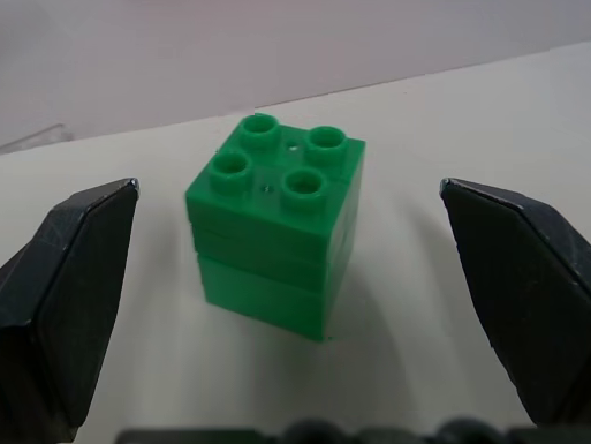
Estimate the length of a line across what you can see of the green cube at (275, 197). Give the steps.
Actual size: about 4.7 cm
Opposite edges: (240, 313), (297, 128)
Size in pixels = sqrt((297 - 240)^2 + (313 - 128)^2) = 194 px
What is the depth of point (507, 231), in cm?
7.7
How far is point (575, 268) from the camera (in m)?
0.063
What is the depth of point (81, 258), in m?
0.070
